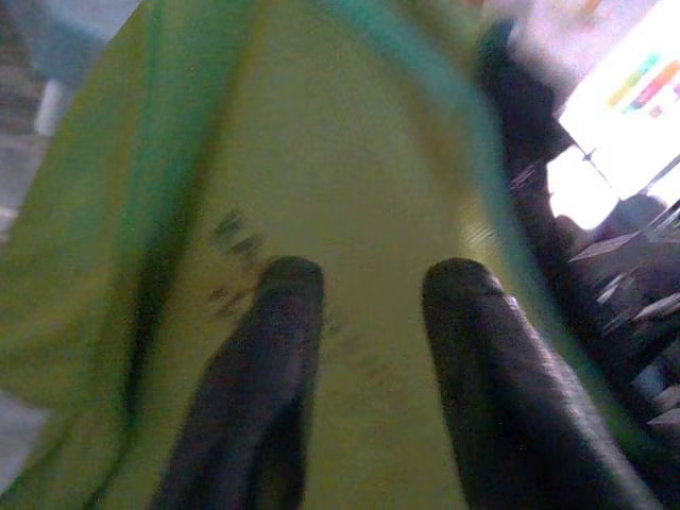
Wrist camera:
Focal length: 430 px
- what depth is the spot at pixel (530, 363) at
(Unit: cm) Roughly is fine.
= 6
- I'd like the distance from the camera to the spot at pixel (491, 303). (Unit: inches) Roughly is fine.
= 3
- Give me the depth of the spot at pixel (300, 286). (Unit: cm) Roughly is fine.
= 7
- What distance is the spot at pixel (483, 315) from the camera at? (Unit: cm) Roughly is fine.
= 7
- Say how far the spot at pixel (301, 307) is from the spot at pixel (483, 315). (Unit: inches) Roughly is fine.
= 1
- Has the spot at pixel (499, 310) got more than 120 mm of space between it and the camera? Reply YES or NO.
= NO
